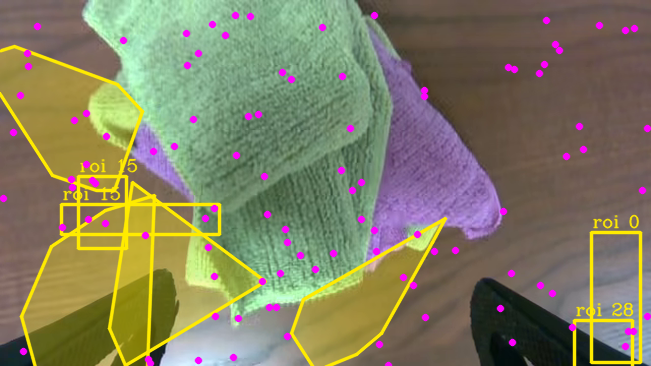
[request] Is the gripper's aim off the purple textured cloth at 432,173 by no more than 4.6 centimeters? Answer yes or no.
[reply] no
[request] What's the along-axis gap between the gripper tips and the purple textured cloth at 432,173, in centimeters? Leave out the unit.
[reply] 11.1
